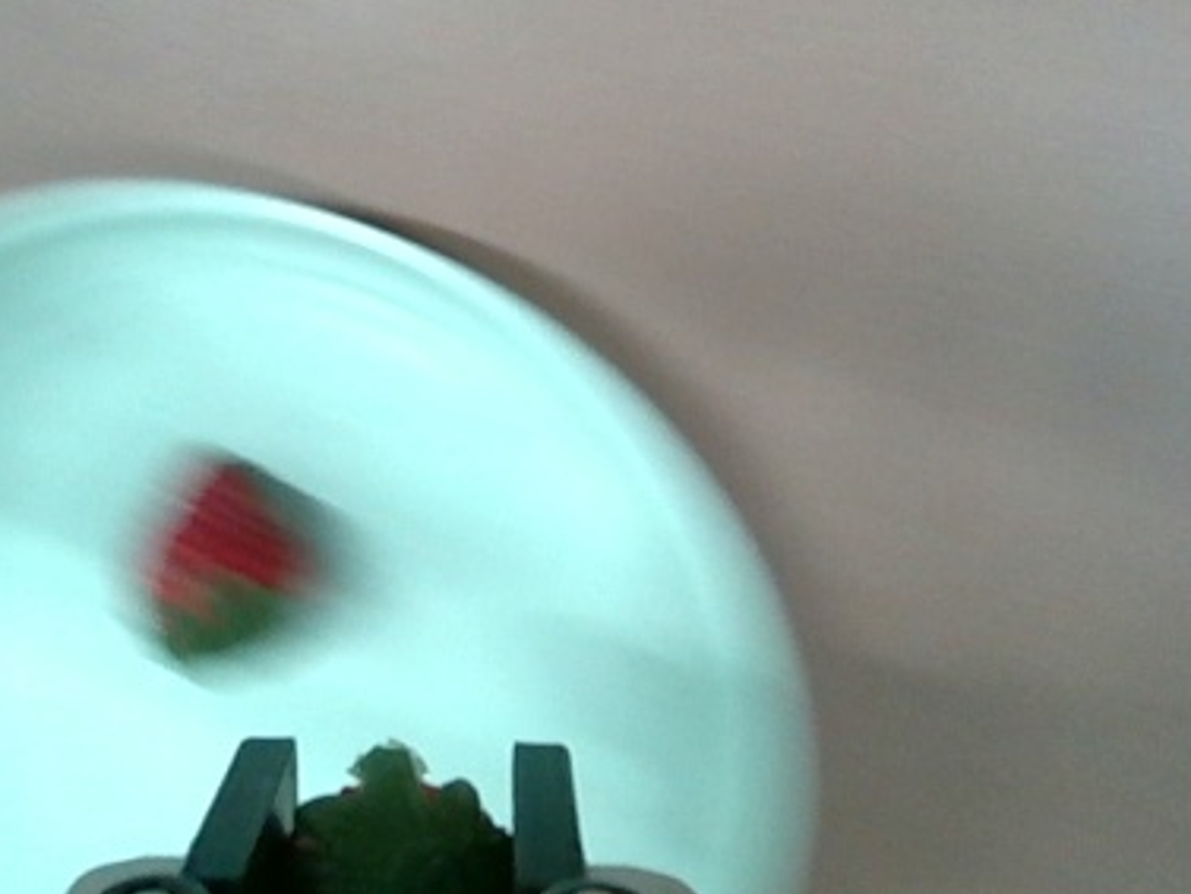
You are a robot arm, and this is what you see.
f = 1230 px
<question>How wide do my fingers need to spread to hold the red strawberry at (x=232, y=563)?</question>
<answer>2.5 centimeters</answer>
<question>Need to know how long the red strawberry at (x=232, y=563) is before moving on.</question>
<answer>3.5 centimeters</answer>
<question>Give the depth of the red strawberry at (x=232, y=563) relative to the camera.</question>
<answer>21.0 centimeters</answer>
